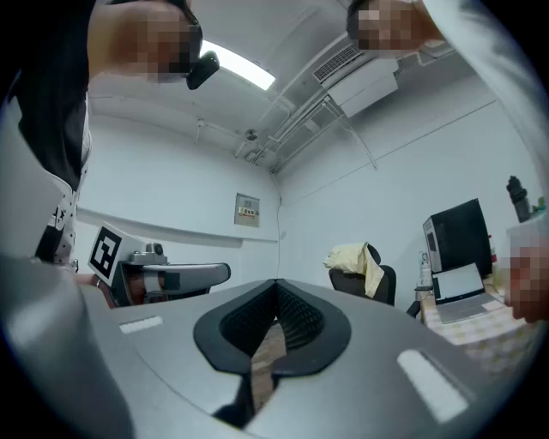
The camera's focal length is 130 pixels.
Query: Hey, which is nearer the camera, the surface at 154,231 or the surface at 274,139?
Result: The surface at 154,231.
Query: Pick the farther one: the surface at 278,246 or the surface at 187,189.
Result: The surface at 278,246.
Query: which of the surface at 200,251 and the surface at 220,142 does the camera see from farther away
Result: The surface at 220,142.
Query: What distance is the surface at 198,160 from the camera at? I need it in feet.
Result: About 6.1 ft.
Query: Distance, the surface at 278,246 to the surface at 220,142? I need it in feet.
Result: About 7.3 ft.
